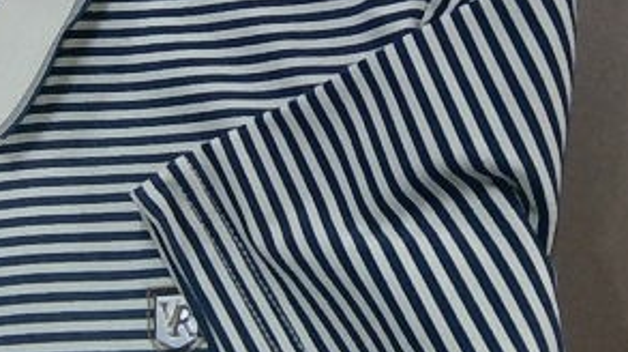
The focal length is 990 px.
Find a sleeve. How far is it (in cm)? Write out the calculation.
Pixel: (352, 239)
Edges: (178, 281), (549, 248)
Apparent size = √((549 − 178)² + (281 − 248)²) = 372 px
True size ≈ 11.2 cm
Depth = focal length × true size ÷ apparent size = 990 × 11.2 ÷ 372 = 29.8 cm
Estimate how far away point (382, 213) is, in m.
0.285
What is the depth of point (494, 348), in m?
0.258
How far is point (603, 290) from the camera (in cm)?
27.3
